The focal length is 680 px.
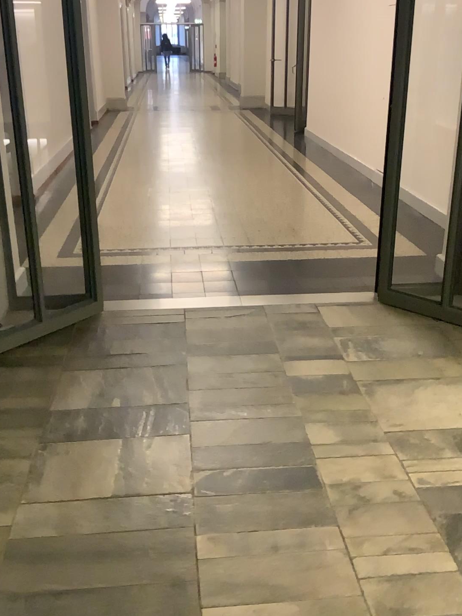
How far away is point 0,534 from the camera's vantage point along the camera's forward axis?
217 cm

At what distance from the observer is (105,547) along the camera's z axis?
2115 millimetres

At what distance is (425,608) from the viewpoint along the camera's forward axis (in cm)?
189

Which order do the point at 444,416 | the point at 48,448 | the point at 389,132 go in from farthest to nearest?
the point at 389,132 > the point at 444,416 > the point at 48,448

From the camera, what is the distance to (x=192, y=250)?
15.8ft

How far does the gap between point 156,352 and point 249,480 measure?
1.07 meters

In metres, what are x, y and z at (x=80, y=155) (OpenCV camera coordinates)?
(-0.79, -0.80, 3.52)

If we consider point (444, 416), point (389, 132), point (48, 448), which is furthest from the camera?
point (389, 132)

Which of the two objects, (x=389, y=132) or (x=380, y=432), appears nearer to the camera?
(x=380, y=432)

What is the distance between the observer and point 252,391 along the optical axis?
9.84ft

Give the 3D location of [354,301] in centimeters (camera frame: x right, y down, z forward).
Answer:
(72, -4, 395)

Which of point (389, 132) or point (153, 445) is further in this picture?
point (389, 132)

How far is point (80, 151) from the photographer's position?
352 cm

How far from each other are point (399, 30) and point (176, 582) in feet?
9.28

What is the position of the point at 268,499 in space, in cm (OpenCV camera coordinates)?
(13, 64, 233)

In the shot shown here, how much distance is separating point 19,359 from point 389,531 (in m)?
1.92

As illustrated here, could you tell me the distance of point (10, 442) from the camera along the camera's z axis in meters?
2.64

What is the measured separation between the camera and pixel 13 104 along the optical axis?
3.58 m

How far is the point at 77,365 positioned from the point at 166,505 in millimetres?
1113

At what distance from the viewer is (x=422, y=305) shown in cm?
376

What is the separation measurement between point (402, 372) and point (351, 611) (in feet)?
4.81

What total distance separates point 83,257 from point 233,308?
88cm
